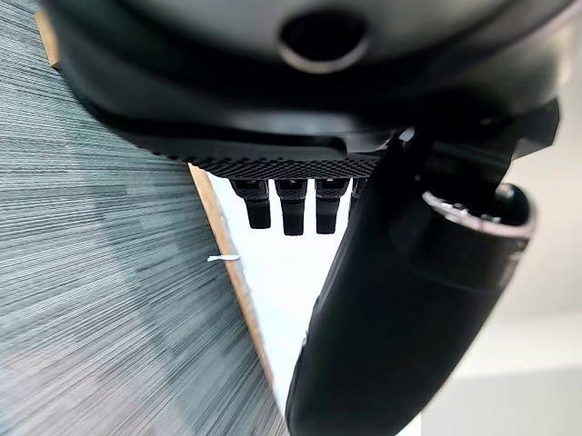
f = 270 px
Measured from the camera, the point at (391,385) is 2.8 in away.
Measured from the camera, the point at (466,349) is 2.6 in away.
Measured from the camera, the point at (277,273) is 26.4 in away.
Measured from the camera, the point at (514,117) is 2.5 in away.
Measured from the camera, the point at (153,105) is 2.0 in away.
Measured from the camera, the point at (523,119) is 2.5 in away.
